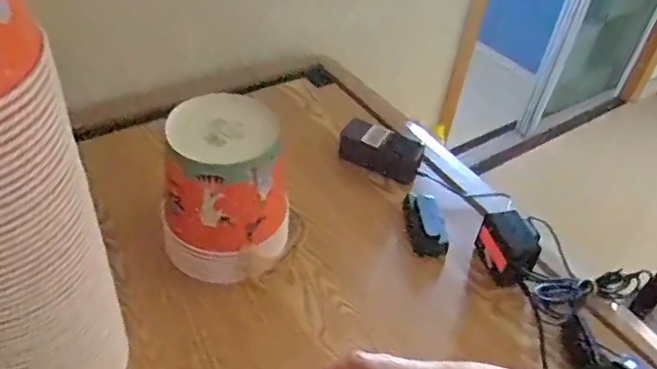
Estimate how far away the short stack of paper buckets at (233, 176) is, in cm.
72.2
